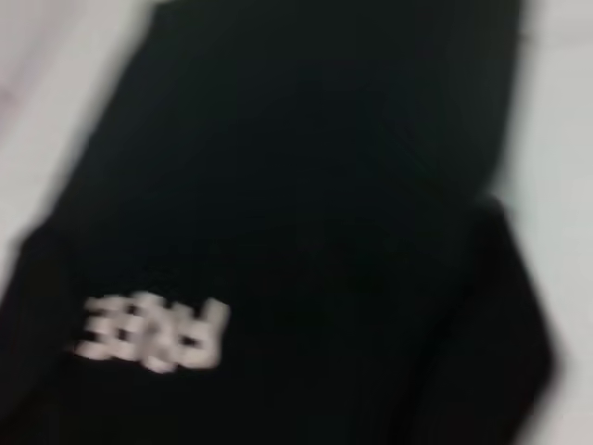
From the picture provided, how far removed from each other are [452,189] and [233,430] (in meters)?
0.196

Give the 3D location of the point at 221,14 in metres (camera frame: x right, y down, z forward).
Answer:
(-0.093, -0.242, 0.655)

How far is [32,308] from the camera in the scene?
554 millimetres

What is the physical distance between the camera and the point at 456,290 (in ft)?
0.989

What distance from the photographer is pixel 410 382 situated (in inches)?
11.43

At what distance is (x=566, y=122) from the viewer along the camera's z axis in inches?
12.51

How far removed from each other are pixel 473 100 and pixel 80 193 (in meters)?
0.444

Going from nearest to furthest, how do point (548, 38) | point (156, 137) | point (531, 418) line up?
1. point (531, 418)
2. point (548, 38)
3. point (156, 137)

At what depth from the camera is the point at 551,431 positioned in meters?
0.243

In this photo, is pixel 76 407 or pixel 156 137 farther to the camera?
pixel 156 137

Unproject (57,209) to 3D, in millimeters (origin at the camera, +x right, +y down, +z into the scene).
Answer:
(-275, -16, 637)

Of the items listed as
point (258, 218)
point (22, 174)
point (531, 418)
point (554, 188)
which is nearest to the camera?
point (531, 418)

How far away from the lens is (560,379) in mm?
252

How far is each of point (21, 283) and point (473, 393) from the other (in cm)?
49.3

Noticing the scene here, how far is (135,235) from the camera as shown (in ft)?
1.698

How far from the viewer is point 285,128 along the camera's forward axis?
0.470m

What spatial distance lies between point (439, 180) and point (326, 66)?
184 mm

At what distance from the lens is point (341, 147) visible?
41.6cm

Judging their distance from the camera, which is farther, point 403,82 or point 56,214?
point 56,214

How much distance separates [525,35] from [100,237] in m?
0.411

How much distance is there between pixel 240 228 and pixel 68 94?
516 millimetres

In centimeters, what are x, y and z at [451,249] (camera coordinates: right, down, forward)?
(8.4, 1.5, 31.6)

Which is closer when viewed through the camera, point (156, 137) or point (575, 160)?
point (575, 160)
